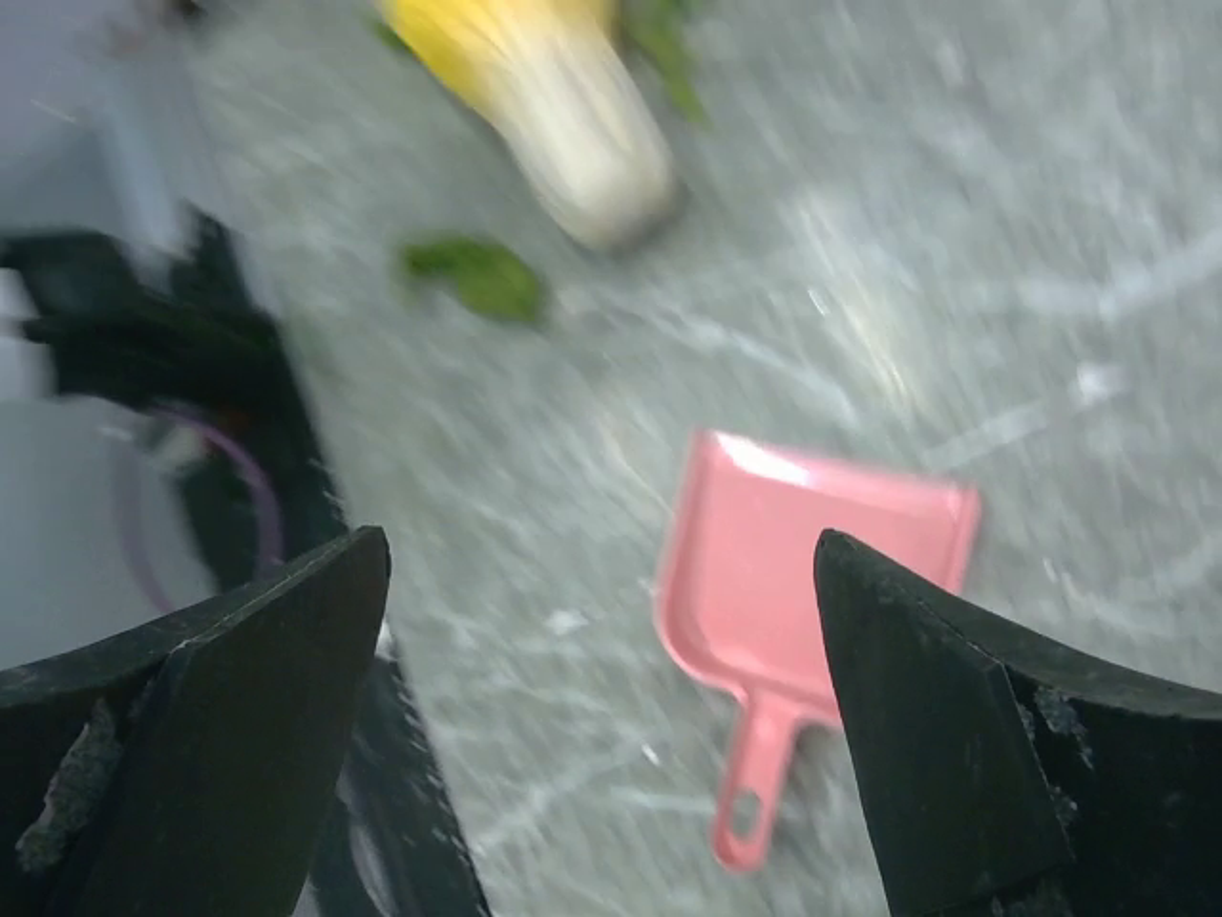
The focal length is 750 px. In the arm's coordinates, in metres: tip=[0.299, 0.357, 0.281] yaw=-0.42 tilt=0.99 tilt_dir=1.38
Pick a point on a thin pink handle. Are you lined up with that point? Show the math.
Thin pink handle: at (760, 749)
Going straight down, the gripper lands at: (784, 527)
Offset right in the picture ≈ -0.008 m
Offset up in the picture ≈ -0.107 m
Picture right, in the arm's axes = (cos(yaw), sin(yaw)) = (cos(-0.42), sin(-0.42)) = (0.913, -0.408)
Picture up, in the arm's axes = (-sin(yaw), cos(yaw)) = (0.408, 0.913)
Move = offset right × picture right + offset up × picture up = -0.008 × (0.913, -0.408) + (-0.107) × (0.408, 0.913) = (-0.051, -0.094) m
Target = tip + move = (0.299, 0.357) + (-0.051, -0.094) = (0.248, 0.263) m
Length of the move = √((-0.051)² + (-0.094)²) = 0.107 m
Lined up (within 0.02 m)? 0.107 ≥ 0.02, so no
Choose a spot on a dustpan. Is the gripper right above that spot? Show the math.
Dustpan: at (736, 591)
Going straight down, the gripper lands at: (784, 527)
Offset right in the picture ≈ -0.027 m
Offset up in the picture ≈ -0.034 m
Picture right, in the arm's axes = (cos(yaw), sin(yaw)) = (cos(-0.42), sin(-0.42)) = (0.913, -0.408)
Picture up, in the arm's axes = (-sin(yaw), cos(yaw)) = (0.408, 0.913)
Move = offset right × picture right + offset up × picture up = -0.027 × (0.913, -0.408) + (-0.034) × (0.408, 0.913) = (-0.039, -0.020) m
Target = tip + move = (0.299, 0.357) + (-0.039, -0.020) = (0.260, 0.337) m
Length of the move = √((-0.039)² + (-0.020)²) = 0.044 m
Lined up (within 0.02 m)? 0.044 ≥ 0.02, so no
